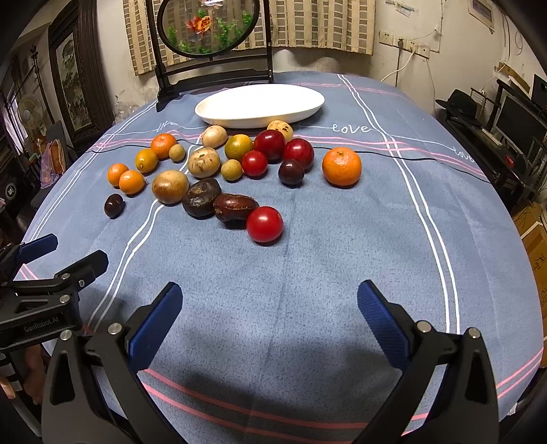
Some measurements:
What width must the gripper clear to close on the red round fruit near (265,222)?
A: 3.1 cm
B: 4.7 cm
-> A
quick check: the dark cherry near (115,204) or the black stand near (170,91) closer to cam?
A: the dark cherry
B: the black stand
-> A
What's the camera depth reading for the white plate?
A: 40.4 cm
B: 70.3 cm
C: 13.4 cm
D: 23.2 cm
-> A
How far off is the red round fruit near (265,222) from whoever took this picture?
A: 25.7 cm
B: 17.3 cm
-> B
